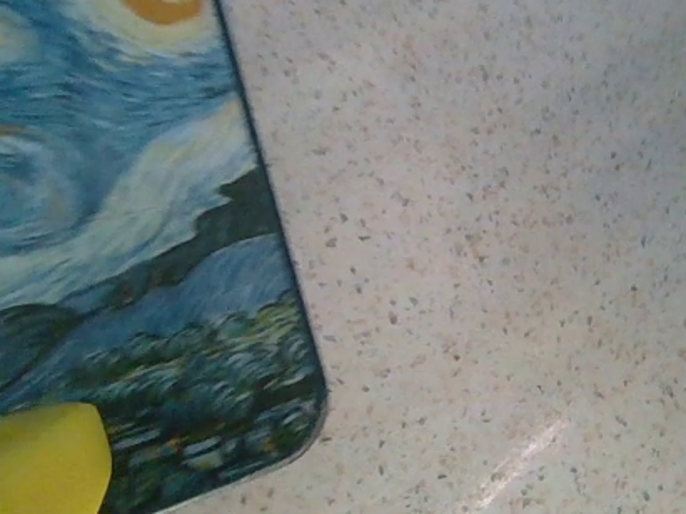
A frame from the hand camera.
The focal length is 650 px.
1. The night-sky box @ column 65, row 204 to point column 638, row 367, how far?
Around 21.7 cm.
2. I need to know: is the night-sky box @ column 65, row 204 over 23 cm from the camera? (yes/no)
No.
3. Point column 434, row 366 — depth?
Around 23.4 cm.
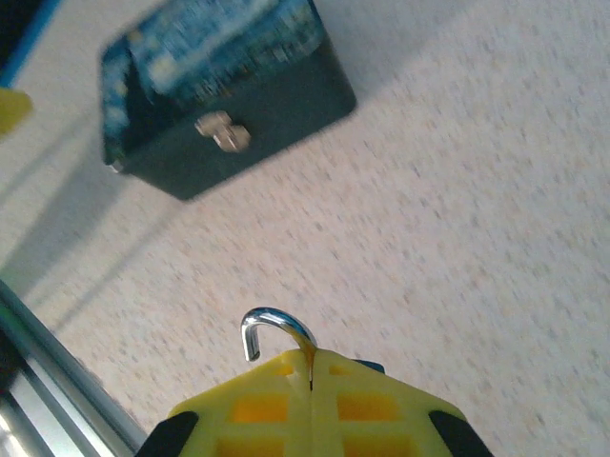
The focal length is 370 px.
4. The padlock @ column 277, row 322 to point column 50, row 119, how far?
Around 51.0 cm.
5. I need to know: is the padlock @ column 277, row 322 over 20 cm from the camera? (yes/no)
No.
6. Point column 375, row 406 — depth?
Around 7.2 cm.
